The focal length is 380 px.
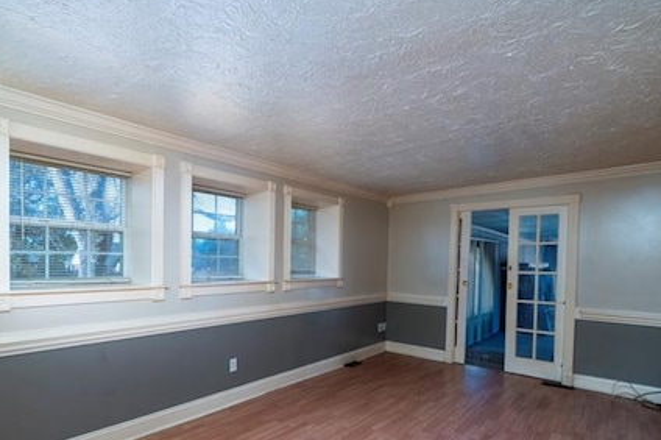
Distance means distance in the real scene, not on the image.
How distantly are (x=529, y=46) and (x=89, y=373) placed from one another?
3171 millimetres

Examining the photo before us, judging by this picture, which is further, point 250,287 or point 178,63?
point 250,287

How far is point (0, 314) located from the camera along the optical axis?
2063 millimetres

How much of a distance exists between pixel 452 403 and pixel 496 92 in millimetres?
2787

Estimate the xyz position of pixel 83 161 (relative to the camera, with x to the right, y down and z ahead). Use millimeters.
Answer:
(-1808, -408, 2684)

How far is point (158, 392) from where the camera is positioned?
109 inches

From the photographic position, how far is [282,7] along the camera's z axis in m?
1.59

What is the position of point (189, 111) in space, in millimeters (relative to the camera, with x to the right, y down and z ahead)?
(-959, -703, 2567)

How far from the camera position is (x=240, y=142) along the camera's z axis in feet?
10.6

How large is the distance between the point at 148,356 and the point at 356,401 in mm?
1966

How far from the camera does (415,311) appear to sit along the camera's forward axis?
17.7 feet

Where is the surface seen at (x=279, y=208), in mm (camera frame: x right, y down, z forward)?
(-560, -92, 4030)

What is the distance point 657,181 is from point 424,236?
7.87 ft

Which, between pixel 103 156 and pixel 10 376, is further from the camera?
pixel 103 156

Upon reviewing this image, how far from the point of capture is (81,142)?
2.53 metres

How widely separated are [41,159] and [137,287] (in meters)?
1.09

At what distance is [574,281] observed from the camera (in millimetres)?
4386

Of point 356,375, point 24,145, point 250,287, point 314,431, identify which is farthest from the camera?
point 356,375

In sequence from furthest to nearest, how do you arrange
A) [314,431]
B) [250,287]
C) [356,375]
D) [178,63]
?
1. [356,375]
2. [250,287]
3. [314,431]
4. [178,63]

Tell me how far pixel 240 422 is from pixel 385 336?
3061 mm

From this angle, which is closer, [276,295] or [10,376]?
[10,376]

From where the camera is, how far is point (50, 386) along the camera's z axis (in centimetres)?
220

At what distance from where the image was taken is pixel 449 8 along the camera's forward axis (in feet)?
5.33
